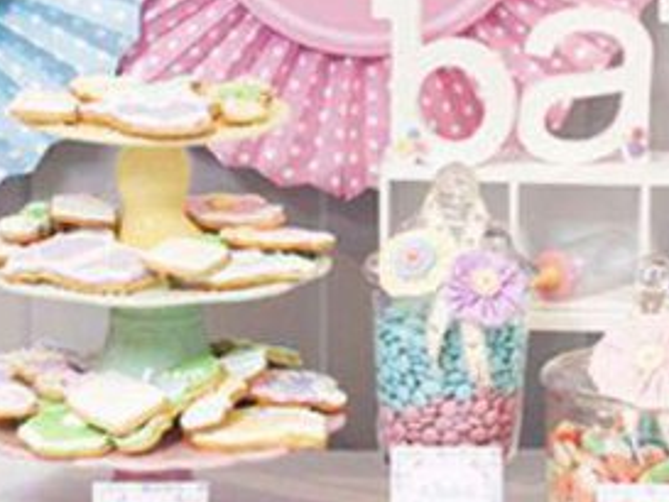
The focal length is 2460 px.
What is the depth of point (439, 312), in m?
1.738
